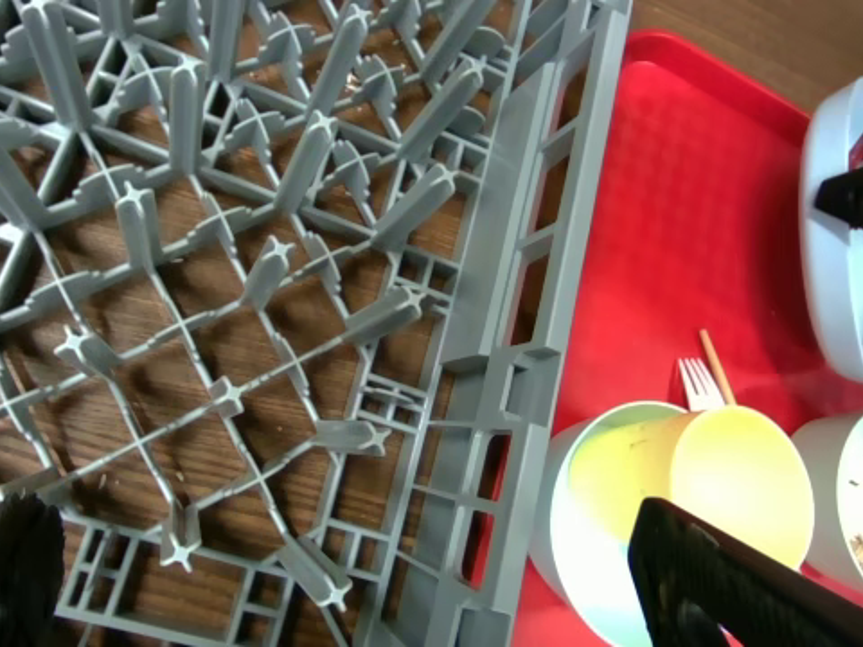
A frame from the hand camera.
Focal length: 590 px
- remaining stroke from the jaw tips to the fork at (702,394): 22.3 centimetres
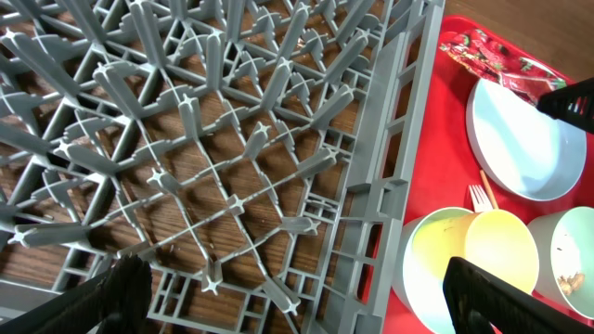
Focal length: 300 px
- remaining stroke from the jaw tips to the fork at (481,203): 22.3 centimetres
